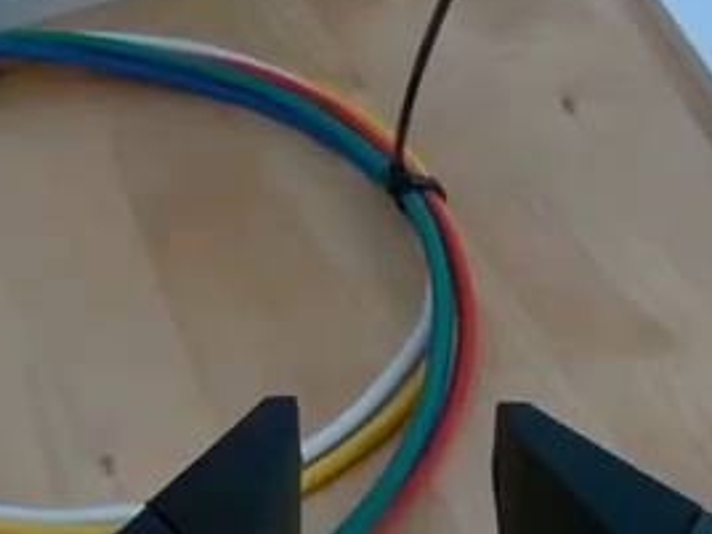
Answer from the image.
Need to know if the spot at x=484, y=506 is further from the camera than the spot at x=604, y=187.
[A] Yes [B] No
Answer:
B
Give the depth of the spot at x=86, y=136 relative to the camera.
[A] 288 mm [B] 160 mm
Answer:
A
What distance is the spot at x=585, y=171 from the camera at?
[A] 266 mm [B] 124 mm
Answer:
A
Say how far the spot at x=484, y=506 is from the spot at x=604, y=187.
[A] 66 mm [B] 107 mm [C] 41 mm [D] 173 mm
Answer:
B
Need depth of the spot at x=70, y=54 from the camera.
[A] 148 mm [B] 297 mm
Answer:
B
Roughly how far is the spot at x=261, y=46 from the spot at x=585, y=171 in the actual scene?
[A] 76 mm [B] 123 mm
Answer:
B
